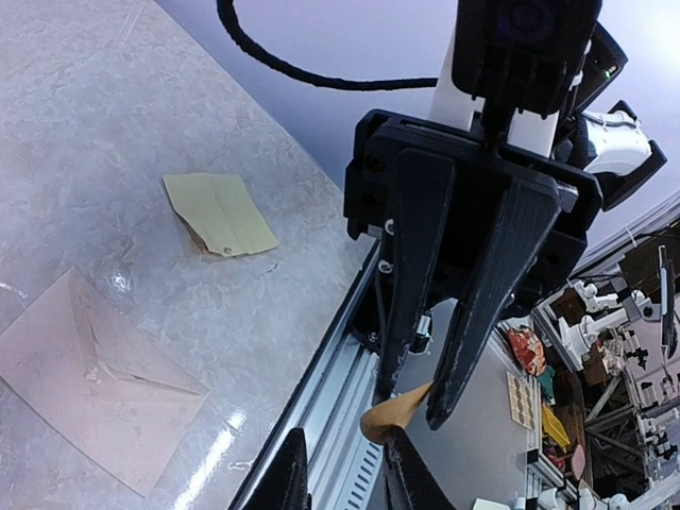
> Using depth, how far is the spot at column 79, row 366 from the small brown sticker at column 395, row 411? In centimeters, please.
About 25.9 cm, straight-line.
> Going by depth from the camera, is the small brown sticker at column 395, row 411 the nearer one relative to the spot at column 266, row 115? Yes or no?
Yes.
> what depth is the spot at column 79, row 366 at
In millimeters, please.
Depth: 230 mm.
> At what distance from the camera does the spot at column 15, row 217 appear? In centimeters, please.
The spot at column 15, row 217 sits about 23.8 cm away.
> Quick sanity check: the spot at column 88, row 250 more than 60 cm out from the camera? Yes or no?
No.
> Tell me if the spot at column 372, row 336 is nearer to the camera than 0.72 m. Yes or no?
Yes.
